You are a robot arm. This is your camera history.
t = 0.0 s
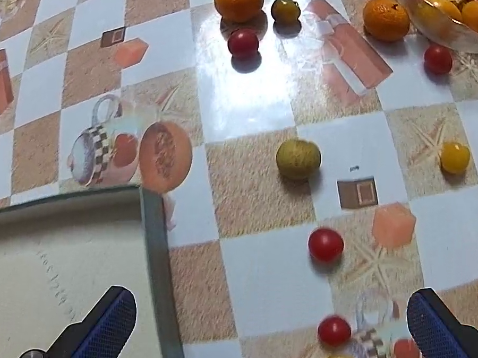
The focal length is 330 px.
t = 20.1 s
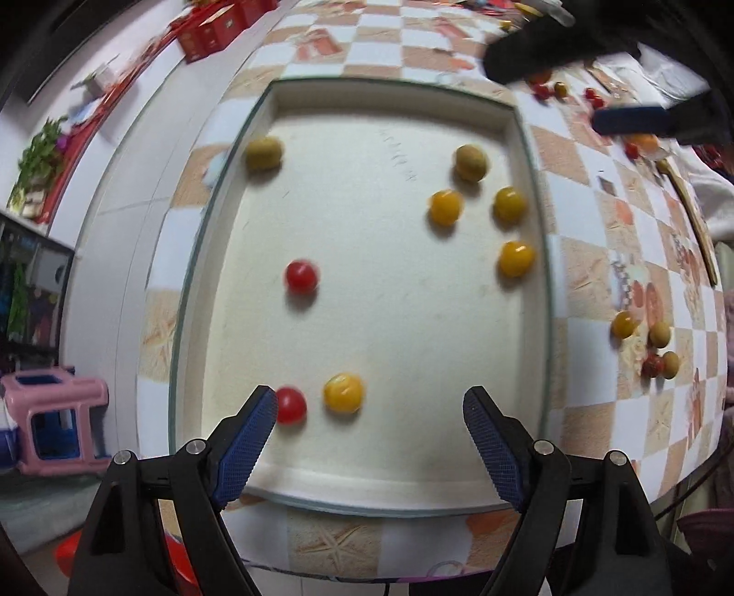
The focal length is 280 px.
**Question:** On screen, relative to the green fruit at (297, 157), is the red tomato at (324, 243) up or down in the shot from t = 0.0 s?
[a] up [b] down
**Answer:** b

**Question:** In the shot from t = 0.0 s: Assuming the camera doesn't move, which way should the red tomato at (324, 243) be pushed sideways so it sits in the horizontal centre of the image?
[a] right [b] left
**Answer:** b

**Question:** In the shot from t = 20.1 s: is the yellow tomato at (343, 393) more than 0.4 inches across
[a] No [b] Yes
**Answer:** b

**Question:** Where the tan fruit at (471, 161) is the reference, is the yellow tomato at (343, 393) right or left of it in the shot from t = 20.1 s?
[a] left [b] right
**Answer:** a

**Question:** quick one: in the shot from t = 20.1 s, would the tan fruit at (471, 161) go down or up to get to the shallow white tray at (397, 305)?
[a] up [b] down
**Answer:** b

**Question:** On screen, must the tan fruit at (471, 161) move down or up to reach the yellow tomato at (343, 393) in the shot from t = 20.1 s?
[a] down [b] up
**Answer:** a

